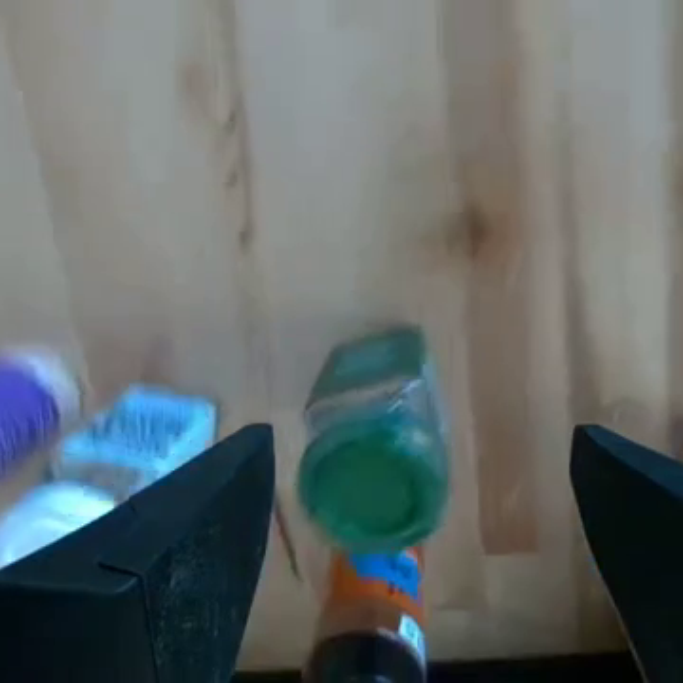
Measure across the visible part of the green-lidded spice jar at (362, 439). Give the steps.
True size ~ 4.2 cm
Opposite edges: (310, 439), (444, 439)
Size in the image = 444 - 310 = 134 px
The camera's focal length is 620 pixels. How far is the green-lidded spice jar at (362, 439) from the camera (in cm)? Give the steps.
Distance from the camera = focal length * true size / size in the image = 620 * 4.2 / 134 = 19.4 cm
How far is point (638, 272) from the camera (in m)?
0.26
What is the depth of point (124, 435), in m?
0.24
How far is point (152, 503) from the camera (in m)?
0.07
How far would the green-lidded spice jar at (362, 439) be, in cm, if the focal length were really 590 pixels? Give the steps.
Distance from the camera = focal length * true size / size in the image = 590 * 4.2 / 134 = 18.5 cm
